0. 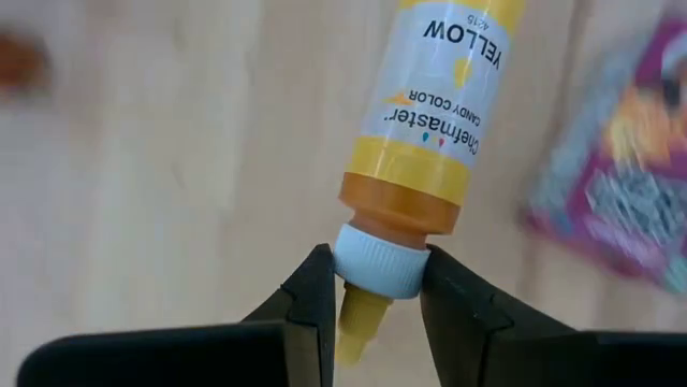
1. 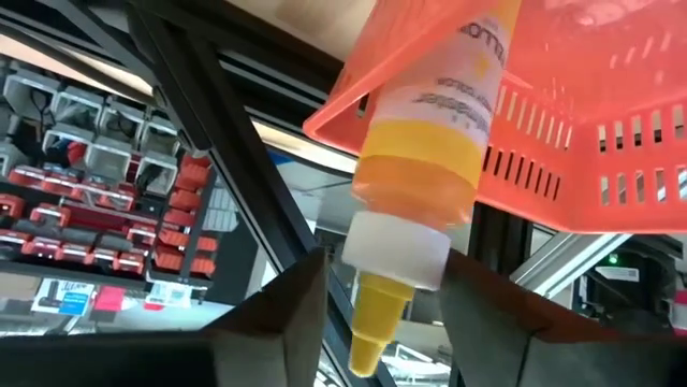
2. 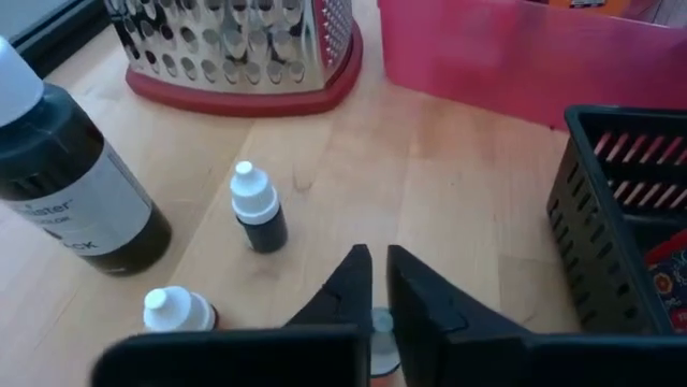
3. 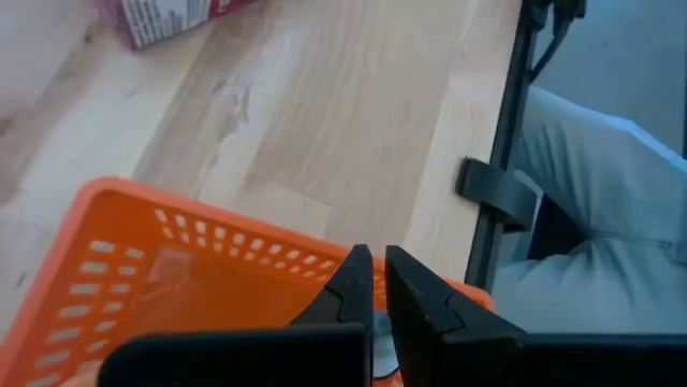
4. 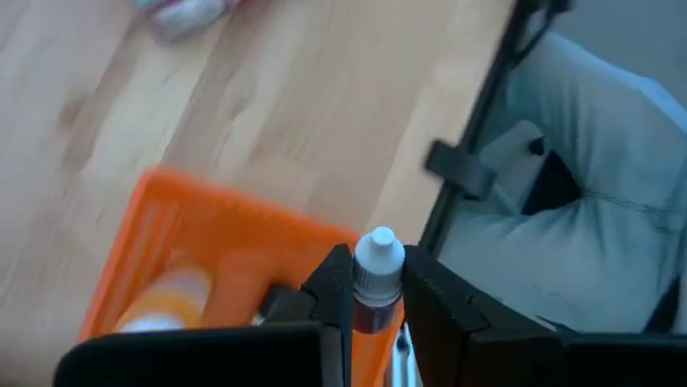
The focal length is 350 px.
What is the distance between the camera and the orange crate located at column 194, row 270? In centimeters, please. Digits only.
20.3
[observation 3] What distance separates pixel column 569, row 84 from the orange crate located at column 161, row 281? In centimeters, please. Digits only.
174.0
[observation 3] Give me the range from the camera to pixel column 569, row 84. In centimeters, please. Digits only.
145.8
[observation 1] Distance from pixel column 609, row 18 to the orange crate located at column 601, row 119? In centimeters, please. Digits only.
6.1
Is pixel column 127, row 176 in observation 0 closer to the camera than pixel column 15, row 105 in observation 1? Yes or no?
Yes.
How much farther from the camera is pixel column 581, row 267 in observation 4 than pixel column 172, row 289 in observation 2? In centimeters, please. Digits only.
47.8
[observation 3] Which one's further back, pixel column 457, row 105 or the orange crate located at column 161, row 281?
pixel column 457, row 105
